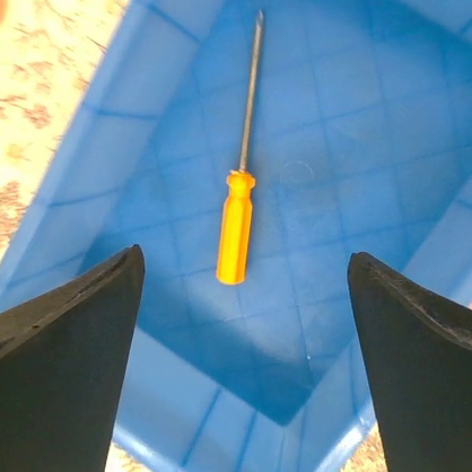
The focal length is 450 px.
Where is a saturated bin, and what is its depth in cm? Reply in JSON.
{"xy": [417, 160], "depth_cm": 26.1}
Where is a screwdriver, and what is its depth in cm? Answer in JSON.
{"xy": [236, 239], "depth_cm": 26.8}
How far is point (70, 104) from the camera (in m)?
0.303
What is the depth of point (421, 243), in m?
0.267
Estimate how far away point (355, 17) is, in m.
0.257
